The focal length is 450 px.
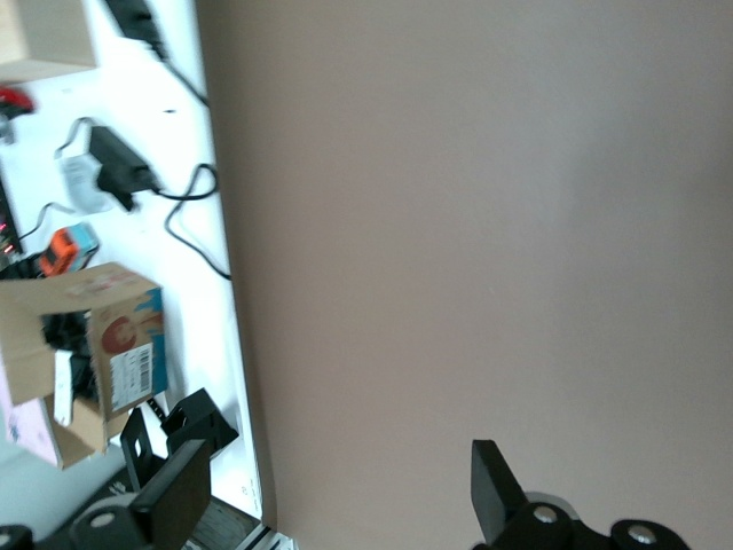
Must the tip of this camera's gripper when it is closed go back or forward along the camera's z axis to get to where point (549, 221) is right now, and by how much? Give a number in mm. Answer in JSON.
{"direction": "forward", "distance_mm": 205}

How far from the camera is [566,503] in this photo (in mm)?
434

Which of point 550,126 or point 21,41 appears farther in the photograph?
point 21,41

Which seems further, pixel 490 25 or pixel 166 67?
pixel 166 67

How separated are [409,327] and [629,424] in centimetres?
21.7

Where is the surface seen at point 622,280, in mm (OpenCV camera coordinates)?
(202, 0, 353)

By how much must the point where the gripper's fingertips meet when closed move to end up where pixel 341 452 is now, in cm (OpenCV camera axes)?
(-2.7, 16.3, 41.6)

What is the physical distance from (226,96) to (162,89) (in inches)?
4.47

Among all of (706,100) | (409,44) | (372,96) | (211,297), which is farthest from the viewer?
(211,297)

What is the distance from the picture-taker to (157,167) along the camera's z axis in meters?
0.602

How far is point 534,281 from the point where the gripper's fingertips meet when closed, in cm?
27.9

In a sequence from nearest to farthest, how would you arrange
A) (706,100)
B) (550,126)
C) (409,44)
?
(706,100)
(550,126)
(409,44)

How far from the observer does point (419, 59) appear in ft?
1.257

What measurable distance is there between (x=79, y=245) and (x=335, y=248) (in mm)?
489

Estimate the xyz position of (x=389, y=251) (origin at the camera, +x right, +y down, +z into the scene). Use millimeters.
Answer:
(20, -29, 455)

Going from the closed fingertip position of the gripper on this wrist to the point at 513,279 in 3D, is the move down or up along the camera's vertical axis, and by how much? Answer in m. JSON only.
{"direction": "up", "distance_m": 0.063}

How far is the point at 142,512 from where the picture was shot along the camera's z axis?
0.112m

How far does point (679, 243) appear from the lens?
0.327 metres

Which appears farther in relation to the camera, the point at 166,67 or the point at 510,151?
the point at 166,67

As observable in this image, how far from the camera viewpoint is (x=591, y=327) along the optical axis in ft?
1.232

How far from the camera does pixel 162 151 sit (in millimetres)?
589

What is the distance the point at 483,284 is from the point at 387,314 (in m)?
0.113

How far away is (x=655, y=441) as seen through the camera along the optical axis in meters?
0.376

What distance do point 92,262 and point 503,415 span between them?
0.709 meters

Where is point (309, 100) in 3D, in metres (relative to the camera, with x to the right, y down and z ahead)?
(-0.061, -0.183, 0.450)

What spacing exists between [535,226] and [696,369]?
0.167 meters

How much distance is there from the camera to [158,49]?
0.534m
